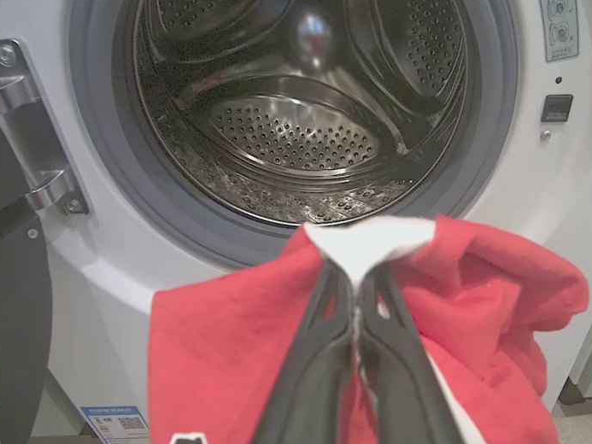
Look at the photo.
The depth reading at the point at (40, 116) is 340 mm.
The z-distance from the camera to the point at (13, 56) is 316 mm.
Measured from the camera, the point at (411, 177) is 391 mm away.
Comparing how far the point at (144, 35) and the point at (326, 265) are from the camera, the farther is the point at (144, 35).
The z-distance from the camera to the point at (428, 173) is 377 mm.
